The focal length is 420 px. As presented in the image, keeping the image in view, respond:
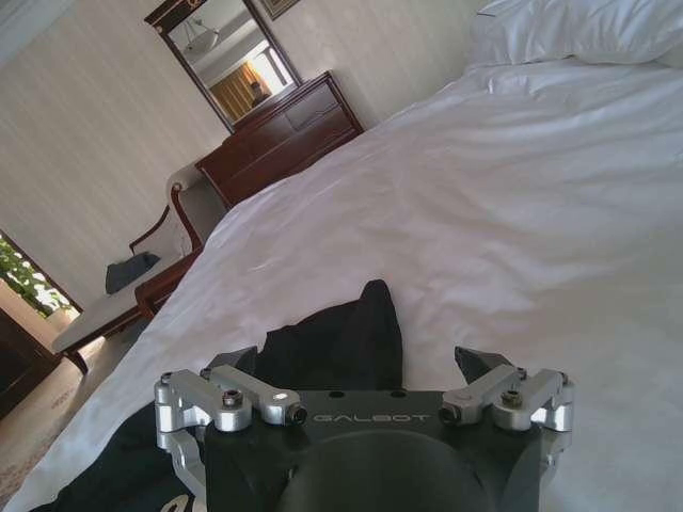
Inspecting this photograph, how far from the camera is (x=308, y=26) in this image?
118.51 inches

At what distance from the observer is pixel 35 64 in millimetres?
3179

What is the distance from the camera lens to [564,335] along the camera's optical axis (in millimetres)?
287

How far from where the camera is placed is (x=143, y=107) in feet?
10.796

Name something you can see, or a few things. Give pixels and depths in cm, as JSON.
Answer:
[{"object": "clothes", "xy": [342, 337], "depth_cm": 42.7}]

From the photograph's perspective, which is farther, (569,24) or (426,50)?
(426,50)

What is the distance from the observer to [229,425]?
119 millimetres

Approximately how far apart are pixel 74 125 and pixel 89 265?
1264 millimetres

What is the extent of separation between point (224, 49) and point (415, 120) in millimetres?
2505

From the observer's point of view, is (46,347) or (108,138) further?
(46,347)

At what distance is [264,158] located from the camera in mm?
2975

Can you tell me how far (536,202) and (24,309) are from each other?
214.66 inches

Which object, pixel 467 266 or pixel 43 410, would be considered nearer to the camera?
pixel 467 266

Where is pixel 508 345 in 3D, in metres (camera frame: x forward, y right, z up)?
(0.310, 0.127, -0.063)

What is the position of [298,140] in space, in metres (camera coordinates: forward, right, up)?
(2.917, -0.267, 0.833)

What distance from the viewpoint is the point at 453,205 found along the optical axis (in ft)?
1.772

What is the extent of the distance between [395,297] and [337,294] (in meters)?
0.095

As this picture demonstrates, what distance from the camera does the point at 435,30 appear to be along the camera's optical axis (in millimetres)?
2986
